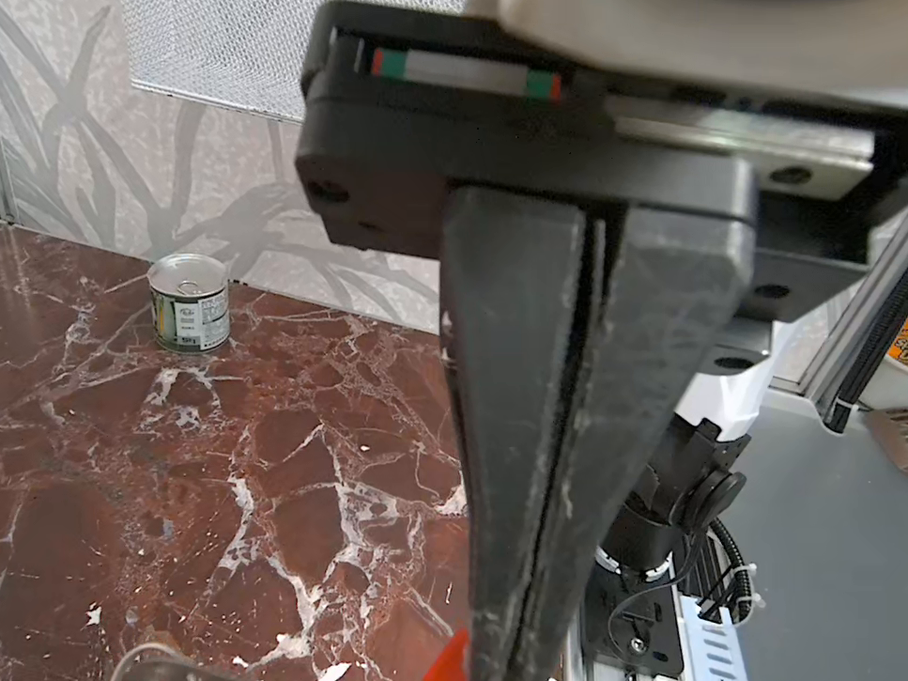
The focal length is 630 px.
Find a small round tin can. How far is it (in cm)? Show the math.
Location: (191, 308)
Endpoints: (187, 254), (189, 351)
Size in pixels = sqrt((189 - 187)^2 + (351 - 254)^2) = 97 px
True size ≈ 9.1 cm
Distance from the camera = focal length * true size / size in pixels = 630 * 9.1 / 97 = 59.1 cm
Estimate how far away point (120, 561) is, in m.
0.443
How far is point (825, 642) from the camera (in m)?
0.484
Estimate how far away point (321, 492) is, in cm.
51.8
